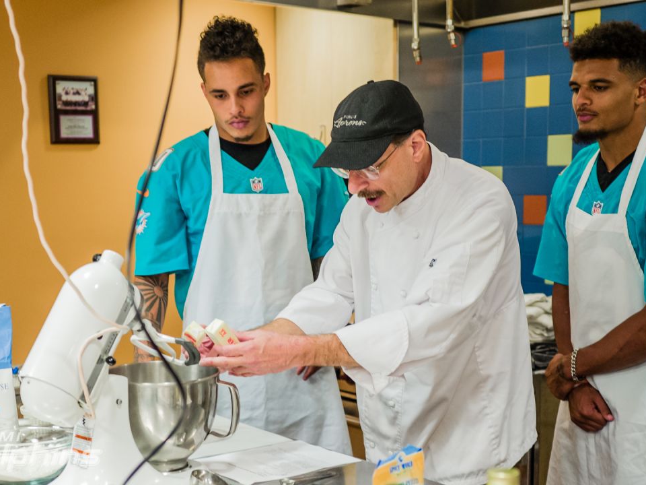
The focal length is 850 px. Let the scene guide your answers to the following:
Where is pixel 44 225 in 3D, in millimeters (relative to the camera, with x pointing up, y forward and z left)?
(79, 4139, 1328)

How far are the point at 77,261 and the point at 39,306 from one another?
0.92ft

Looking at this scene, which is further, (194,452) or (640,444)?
(640,444)

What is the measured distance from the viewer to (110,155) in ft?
14.0

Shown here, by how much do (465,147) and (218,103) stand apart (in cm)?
173

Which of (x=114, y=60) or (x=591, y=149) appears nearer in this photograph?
(x=591, y=149)

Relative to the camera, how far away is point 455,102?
373 centimetres

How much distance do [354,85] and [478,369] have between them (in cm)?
227

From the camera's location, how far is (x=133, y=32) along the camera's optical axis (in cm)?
432

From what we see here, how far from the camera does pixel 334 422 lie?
228cm

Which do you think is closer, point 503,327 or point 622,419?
point 503,327

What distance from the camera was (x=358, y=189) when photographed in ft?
6.02

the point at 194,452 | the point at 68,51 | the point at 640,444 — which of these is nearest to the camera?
the point at 194,452

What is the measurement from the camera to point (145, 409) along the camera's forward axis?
1.46 meters

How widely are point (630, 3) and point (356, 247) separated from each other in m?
1.73

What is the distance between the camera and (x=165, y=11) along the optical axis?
4.40 m

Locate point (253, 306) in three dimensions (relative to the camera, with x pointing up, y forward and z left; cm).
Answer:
(-17, 230, 19)

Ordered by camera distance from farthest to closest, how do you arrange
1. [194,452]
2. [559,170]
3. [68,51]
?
[68,51]
[559,170]
[194,452]

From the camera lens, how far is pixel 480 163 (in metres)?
3.70

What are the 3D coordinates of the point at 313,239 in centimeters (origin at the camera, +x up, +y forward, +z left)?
(1, 246, 3)

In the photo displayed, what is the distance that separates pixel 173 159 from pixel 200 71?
26 centimetres

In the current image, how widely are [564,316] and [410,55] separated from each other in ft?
5.02

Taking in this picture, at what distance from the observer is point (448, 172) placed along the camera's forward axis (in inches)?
75.2
